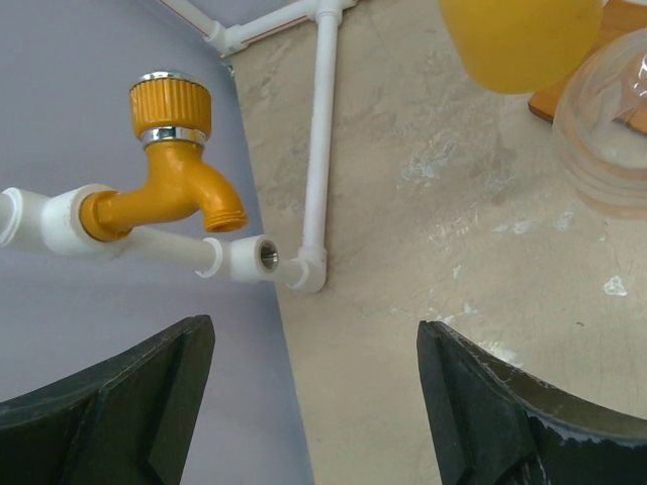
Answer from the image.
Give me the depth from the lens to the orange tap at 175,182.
Approximately 20.6 centimetres
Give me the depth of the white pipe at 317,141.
Approximately 51.4 centimetres
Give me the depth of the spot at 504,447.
Approximately 7.1 centimetres
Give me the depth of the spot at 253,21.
Approximately 62.1 centimetres
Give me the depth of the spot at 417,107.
Approximately 48.4 centimetres
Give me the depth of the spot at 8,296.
Approximately 31.7 centimetres
